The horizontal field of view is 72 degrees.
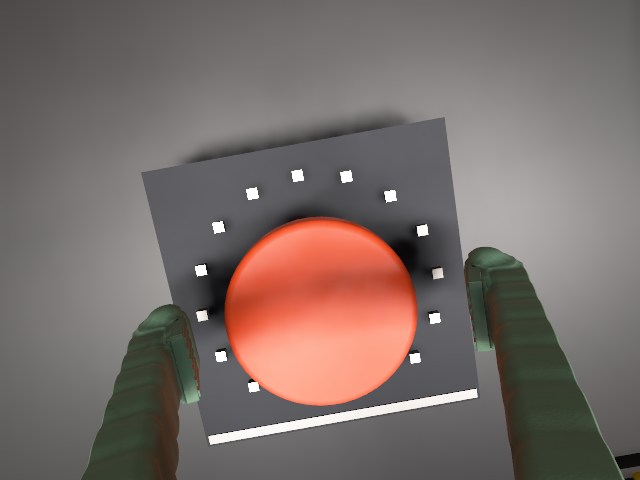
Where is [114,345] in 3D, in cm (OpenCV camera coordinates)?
(-16.0, 8.2, 34.1)

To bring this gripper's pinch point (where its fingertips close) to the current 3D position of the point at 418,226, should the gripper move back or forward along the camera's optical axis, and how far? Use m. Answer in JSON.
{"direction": "forward", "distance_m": 0.028}

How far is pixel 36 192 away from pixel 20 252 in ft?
0.156

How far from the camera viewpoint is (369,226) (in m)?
0.265

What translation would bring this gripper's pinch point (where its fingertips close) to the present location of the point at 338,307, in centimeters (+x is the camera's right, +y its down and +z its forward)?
(0.5, -0.4, -0.8)

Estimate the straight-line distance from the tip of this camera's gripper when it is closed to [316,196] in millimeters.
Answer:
71

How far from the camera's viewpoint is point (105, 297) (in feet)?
1.099

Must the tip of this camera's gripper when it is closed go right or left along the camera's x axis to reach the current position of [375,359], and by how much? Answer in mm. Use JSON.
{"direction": "right", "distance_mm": 24}

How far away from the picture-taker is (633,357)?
1.157ft

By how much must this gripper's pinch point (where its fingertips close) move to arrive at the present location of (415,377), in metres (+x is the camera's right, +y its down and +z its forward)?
(0.057, 0.050, 0.051)

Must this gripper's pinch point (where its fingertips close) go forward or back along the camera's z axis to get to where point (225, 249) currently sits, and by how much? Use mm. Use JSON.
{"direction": "forward", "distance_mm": 34}

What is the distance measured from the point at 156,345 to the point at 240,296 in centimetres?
4.6

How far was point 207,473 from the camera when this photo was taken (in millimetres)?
361

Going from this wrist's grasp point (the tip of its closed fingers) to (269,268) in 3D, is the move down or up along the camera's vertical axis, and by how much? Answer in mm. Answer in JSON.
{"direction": "up", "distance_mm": 24}

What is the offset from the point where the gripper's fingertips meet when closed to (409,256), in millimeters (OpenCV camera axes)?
(50, -28, 38)

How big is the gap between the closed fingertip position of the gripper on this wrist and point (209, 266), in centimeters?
8.3

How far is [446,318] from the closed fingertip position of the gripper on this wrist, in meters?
0.088

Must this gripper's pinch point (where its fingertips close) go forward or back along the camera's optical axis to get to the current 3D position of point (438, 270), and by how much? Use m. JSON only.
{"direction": "forward", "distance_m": 0.032}

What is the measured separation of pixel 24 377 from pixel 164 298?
0.129m

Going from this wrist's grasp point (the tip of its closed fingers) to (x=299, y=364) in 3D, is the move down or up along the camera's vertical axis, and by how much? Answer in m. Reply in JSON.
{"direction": "down", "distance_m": 0.027}
